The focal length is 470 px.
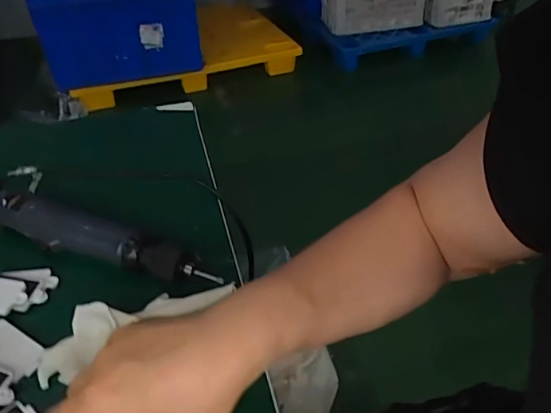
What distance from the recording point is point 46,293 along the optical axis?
0.426m

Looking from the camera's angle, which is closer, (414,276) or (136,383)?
(136,383)

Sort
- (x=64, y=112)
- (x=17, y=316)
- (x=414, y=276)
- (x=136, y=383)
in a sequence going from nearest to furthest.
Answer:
(x=136, y=383) → (x=414, y=276) → (x=17, y=316) → (x=64, y=112)

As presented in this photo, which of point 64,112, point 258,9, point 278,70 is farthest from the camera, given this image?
point 258,9

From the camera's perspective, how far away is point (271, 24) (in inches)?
105.30

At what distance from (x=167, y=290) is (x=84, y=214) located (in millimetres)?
120

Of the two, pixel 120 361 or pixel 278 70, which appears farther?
pixel 278 70

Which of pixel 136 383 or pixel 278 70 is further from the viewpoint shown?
pixel 278 70

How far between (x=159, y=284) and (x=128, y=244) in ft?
0.156

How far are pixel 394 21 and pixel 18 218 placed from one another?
2.363 metres

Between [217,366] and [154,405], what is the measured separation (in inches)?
1.52

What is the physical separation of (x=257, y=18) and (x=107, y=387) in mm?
2668

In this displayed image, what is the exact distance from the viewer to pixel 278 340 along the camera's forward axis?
28.4cm

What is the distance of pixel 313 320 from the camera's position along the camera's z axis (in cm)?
30.1

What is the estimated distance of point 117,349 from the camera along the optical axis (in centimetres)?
27.5

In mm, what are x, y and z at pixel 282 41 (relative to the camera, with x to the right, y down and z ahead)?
(38, -858, 2452)

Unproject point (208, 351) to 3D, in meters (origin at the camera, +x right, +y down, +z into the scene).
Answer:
(-0.038, 0.081, 0.267)

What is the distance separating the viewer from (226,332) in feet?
0.896

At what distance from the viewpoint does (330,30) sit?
245.3 cm

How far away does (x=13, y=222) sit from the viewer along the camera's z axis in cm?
47.1

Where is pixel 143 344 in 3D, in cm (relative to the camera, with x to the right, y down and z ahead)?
(-7.6, 8.0, 27.4)

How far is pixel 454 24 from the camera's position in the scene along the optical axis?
2.459 m

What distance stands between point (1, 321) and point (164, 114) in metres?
0.383
